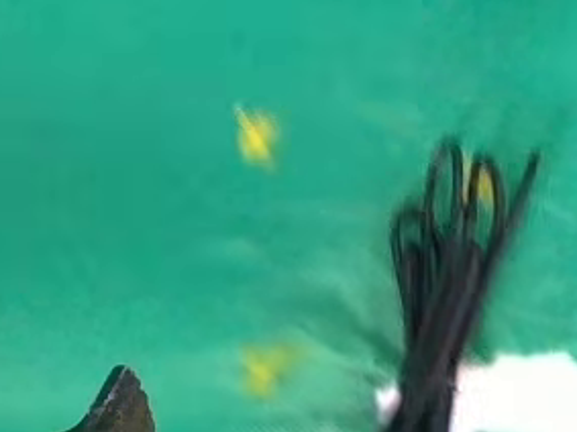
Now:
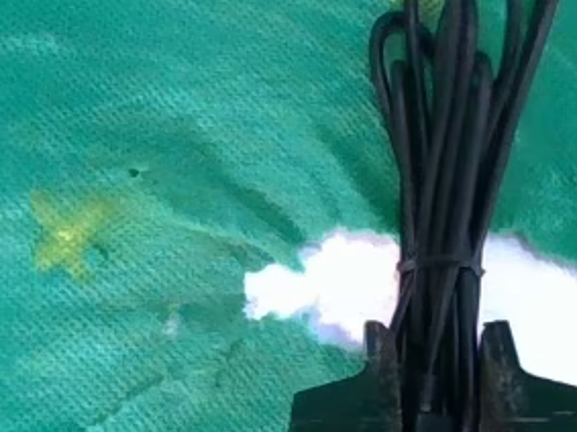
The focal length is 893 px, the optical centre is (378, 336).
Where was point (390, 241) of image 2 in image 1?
[477, 365]
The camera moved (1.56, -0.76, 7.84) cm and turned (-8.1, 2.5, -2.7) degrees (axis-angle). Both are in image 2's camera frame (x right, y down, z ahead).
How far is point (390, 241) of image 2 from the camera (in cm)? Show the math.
Same point in image 1: (477, 365)
Lens distortion: small
Corrected for the turn = (477, 365) rotated by (8.1, -2.5, 2.7) degrees = (440, 242)
Shift in x = 440 − 390 = 50 px
Pixels from centre = 440 − 378 = 62 px
Depth = (focal length × move right − pixels from centre × move ahead) / shift = (893 × 1.56 − 62 × 7.84) / 50 = (1393.08 − 486.08) / 50 = 907 / 50 = 18.1 cm
